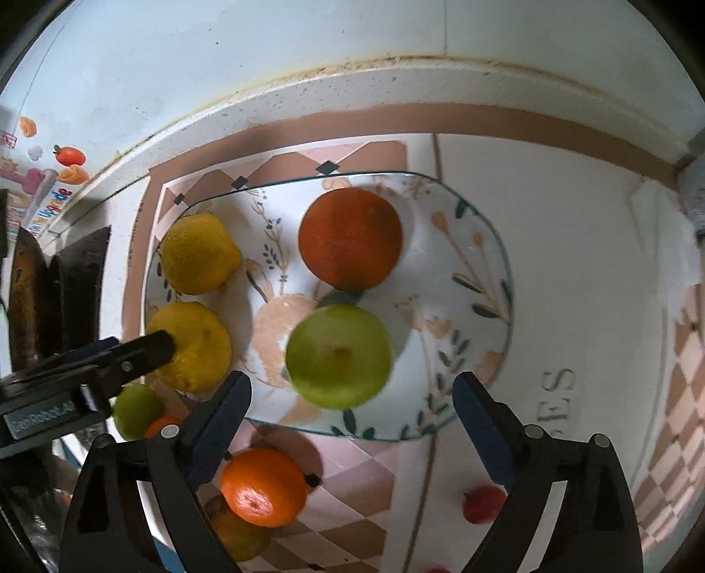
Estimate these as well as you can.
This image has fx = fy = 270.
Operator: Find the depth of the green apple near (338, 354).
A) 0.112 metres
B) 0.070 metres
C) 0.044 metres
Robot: A)
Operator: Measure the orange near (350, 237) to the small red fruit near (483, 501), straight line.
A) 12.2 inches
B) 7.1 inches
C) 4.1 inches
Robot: B)
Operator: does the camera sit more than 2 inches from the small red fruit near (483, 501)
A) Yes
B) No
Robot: A)
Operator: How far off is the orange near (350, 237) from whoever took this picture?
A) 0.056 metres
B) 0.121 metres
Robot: B)
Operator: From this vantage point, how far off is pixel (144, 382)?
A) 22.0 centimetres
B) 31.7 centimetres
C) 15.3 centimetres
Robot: A)
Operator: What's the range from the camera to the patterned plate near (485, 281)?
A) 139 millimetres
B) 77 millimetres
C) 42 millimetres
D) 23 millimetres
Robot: A)
